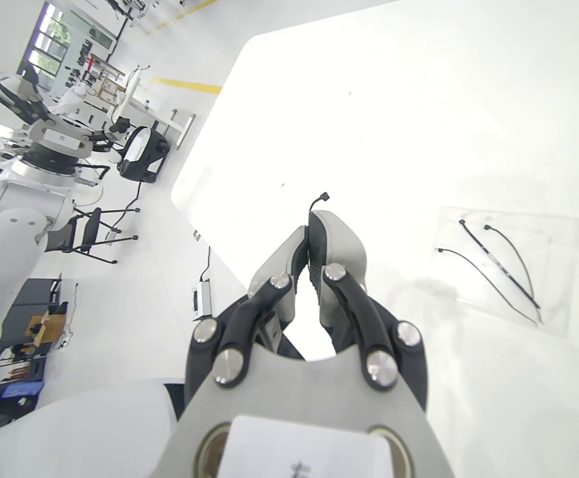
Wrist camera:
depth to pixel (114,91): 2.182m.
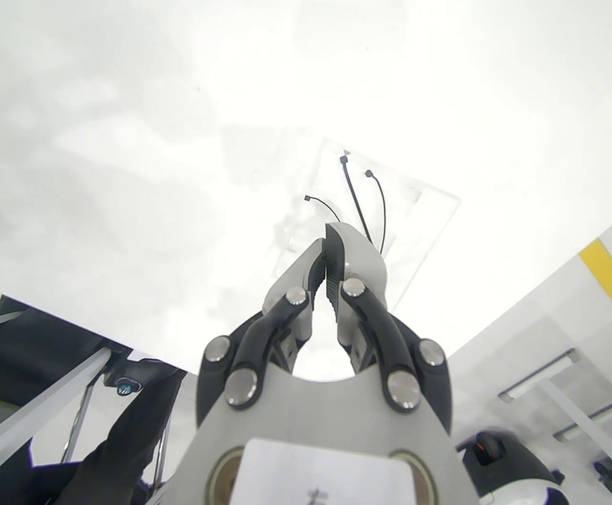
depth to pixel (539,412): 1.383m.
